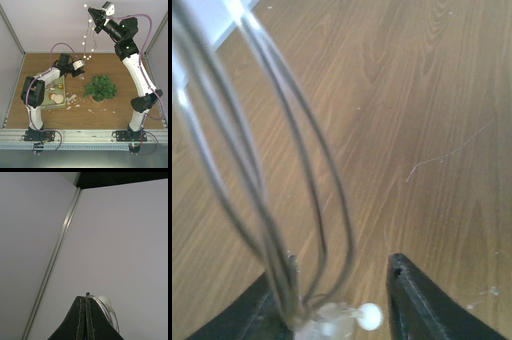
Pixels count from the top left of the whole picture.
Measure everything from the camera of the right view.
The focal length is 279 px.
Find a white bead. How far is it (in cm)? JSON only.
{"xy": [369, 316], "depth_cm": 20.1}
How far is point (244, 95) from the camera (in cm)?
34.2
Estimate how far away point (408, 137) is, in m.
0.280
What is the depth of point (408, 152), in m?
0.271
